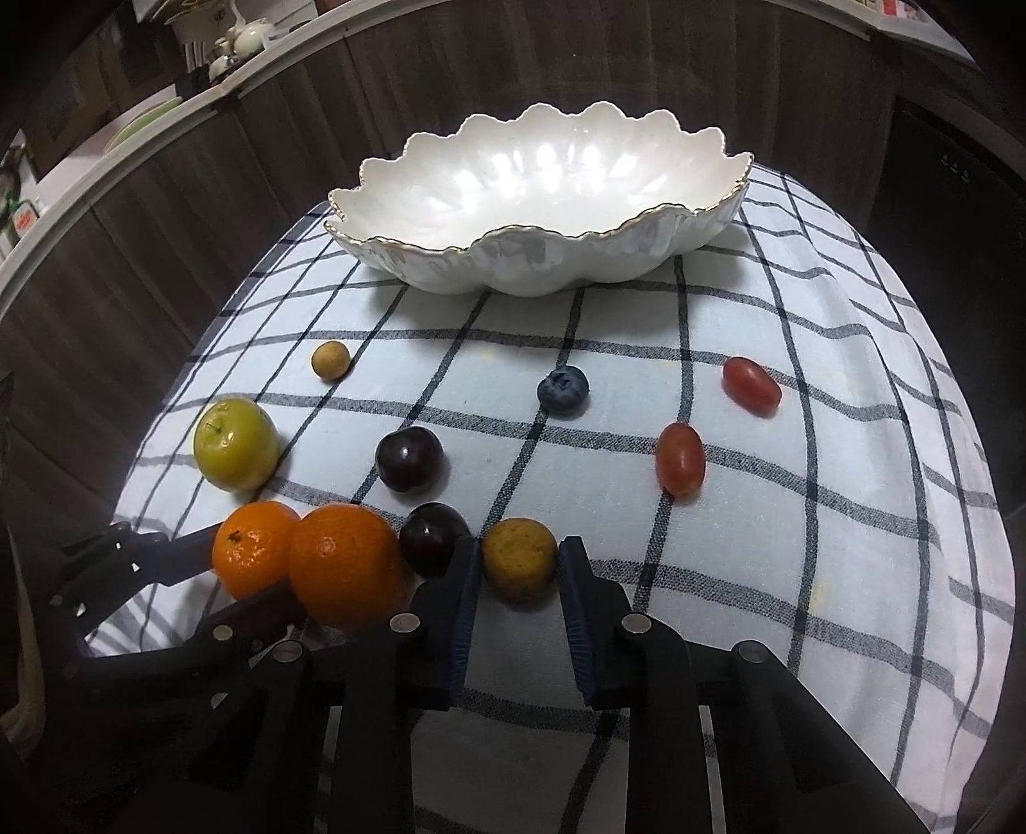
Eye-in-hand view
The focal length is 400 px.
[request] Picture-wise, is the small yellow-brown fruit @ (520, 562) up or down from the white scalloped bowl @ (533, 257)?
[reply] Down.
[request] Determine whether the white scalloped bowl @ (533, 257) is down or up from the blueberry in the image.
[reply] Up.
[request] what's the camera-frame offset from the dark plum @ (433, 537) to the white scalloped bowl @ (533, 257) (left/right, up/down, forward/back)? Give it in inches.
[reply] Right: 1.3 inches, up: 4.2 inches, forward: 1.0 inches.
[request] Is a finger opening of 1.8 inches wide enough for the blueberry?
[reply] Yes.
